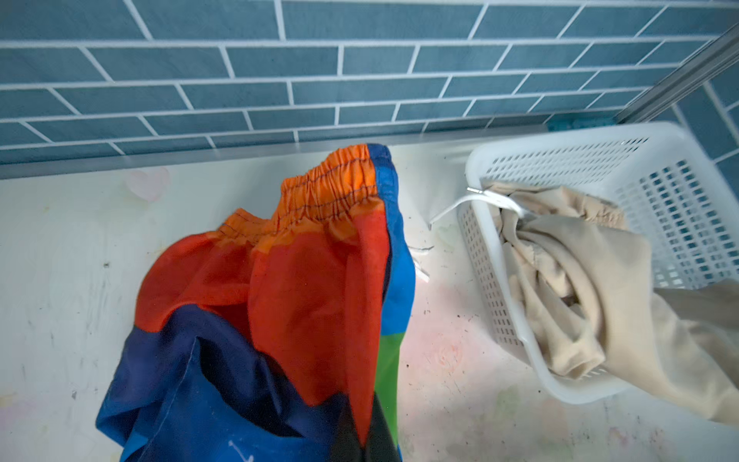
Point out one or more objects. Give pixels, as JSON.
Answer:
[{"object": "gathered orange waistband", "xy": [327, 188]}]

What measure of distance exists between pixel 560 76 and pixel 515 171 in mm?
179

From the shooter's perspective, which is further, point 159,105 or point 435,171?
point 435,171

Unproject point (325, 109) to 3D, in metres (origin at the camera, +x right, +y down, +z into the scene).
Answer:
(-0.051, -0.182, 0.366)

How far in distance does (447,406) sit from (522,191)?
282 millimetres

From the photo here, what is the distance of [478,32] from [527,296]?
11.22 inches

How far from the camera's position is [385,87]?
13.87 inches

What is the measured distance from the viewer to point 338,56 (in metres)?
0.297

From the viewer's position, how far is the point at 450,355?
0.343 m

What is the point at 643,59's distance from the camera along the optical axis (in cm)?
38.9

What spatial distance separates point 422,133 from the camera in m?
0.446

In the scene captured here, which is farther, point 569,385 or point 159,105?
point 159,105

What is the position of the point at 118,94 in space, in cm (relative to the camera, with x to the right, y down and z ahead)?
(-26.8, -15.8, 28.6)

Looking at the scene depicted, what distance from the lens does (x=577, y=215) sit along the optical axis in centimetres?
36.4

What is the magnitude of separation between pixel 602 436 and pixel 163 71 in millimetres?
675

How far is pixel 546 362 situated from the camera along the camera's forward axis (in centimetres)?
24.1

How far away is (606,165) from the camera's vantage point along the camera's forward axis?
1.274ft

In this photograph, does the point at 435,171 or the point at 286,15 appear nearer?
the point at 286,15
